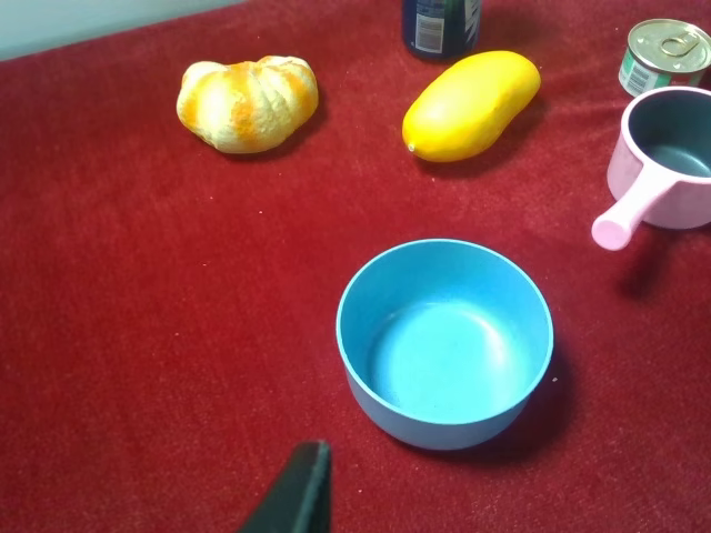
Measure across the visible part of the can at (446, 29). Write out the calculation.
True span ≈ 6.1 cm
Edges: (402, 29), (478, 29)
Span in pixels = 478 − 402 = 76 px
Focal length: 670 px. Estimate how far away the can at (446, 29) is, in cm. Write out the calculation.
Distance = focal length × true span ÷ span in pixels = 670 × 6.1 ÷ 76 = 53.8 cm
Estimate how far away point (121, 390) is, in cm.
39.0
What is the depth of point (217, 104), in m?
0.473
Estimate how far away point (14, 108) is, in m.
0.535
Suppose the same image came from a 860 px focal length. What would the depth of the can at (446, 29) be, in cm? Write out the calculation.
Distance = focal length × true span ÷ span in pixels = 860 × 6.1 ÷ 76 = 69.0 cm
